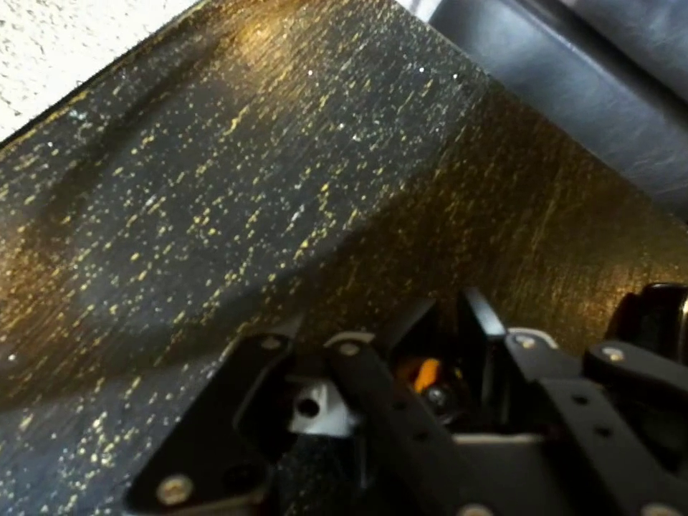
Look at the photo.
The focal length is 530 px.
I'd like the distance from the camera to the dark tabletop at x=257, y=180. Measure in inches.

6.8 in

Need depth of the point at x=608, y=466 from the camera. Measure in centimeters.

7.8 cm

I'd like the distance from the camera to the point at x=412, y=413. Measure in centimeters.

9.5 cm

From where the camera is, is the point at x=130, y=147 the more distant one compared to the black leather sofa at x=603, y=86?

no

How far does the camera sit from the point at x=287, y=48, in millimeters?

205 mm

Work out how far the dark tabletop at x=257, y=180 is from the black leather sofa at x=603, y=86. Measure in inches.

20.6 in

